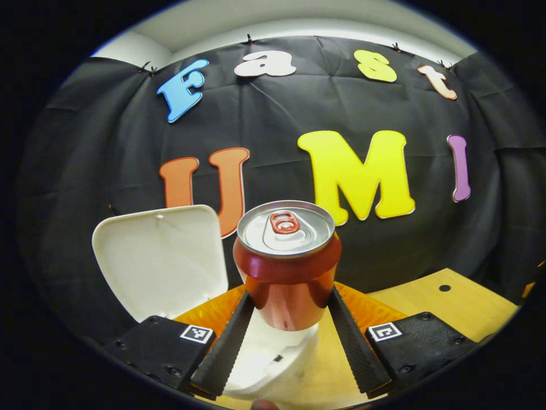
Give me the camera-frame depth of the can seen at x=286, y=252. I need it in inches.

3.1 inches.

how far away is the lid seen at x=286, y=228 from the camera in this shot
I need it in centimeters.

9.0 centimeters.

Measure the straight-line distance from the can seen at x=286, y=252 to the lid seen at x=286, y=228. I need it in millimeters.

16 millimeters.

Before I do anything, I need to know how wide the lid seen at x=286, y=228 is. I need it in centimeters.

5.0 centimeters.

